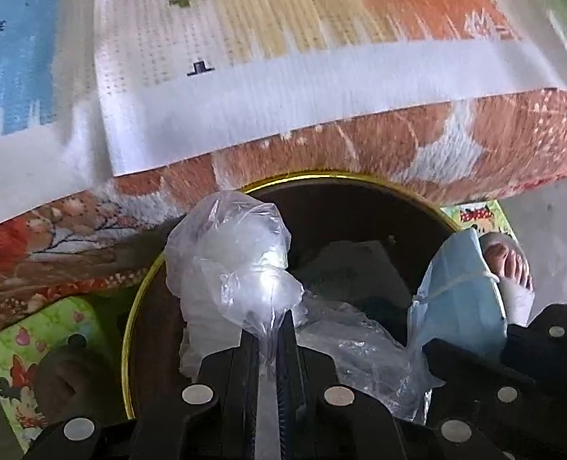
Q1. How far is the striped colourful mat at (x=199, y=11) from where the picture was taken?
A1. 18.5 centimetres

Q2. Does the light blue face mask at (x=459, y=293) lie farther from the camera than the spot at pixel (x=524, y=21)? Yes or no?
A2. No

Q3. Estimate the distance from the camera to the spot at pixel (x=449, y=430).
A3. 6.6 centimetres

